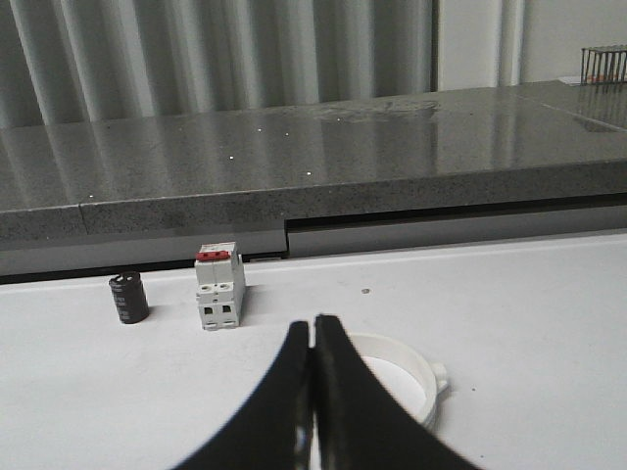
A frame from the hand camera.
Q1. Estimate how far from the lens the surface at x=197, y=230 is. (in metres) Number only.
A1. 0.580

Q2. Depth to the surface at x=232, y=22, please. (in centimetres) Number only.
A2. 97.8

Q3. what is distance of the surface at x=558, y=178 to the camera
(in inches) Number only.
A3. 21.6

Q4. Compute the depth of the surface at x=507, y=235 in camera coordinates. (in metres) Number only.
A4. 0.599

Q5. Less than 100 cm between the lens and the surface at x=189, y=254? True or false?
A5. True.

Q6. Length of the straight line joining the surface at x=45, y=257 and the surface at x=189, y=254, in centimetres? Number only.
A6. 18.0

